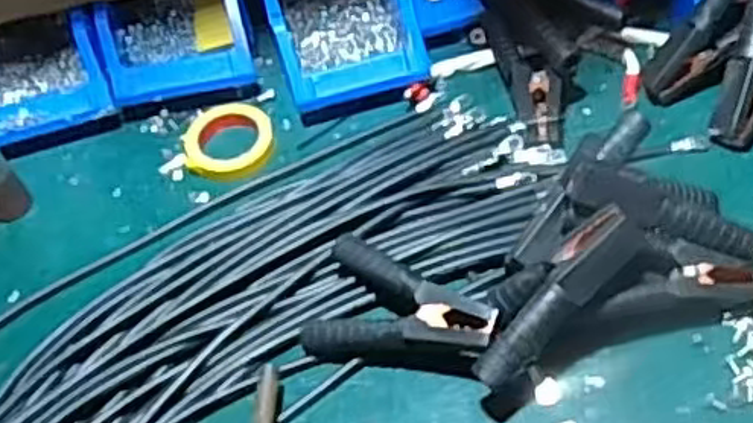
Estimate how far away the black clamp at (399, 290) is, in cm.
63.3
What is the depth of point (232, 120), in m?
0.743
